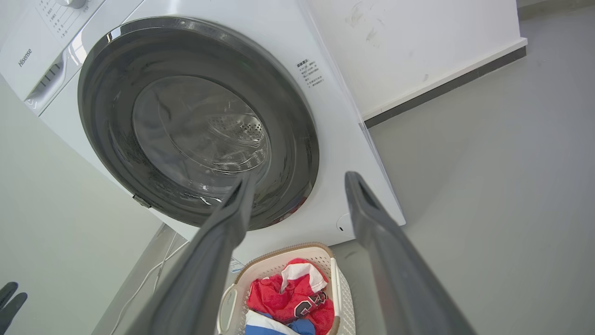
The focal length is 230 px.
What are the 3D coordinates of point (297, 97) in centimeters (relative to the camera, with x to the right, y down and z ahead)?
(0.4, -10.9, 37.3)

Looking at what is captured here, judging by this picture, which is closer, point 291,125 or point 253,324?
point 291,125

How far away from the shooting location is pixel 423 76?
93.2 centimetres

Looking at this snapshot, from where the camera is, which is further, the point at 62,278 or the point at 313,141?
the point at 62,278

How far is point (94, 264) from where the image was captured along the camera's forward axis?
1021 mm

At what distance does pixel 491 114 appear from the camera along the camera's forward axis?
0.751 m

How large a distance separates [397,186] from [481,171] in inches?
8.95

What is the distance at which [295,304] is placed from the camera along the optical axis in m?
0.546

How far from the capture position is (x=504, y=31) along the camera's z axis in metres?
0.822

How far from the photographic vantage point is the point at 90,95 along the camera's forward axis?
1.333 ft

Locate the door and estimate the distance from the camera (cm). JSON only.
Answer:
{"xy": [195, 125], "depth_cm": 50.7}

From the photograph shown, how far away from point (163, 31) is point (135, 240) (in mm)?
1277

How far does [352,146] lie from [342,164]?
4.8 cm

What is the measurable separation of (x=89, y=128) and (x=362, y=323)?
716mm

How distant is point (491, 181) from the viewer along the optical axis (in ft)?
1.954

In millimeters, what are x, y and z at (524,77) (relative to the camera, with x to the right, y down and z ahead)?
(825, -317, 788)

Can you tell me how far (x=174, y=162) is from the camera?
1.879 ft
